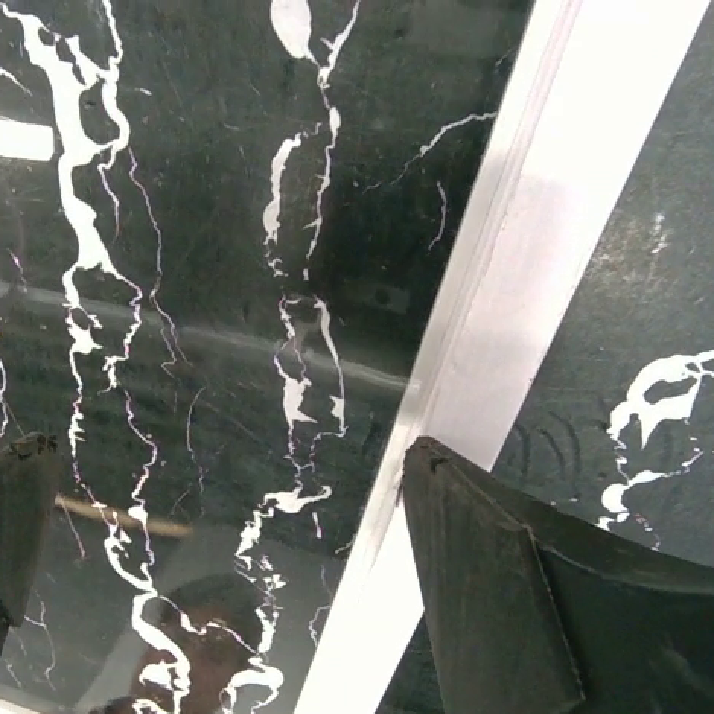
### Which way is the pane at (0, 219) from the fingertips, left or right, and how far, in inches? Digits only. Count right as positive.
-2.5

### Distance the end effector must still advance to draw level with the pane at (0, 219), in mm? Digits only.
67

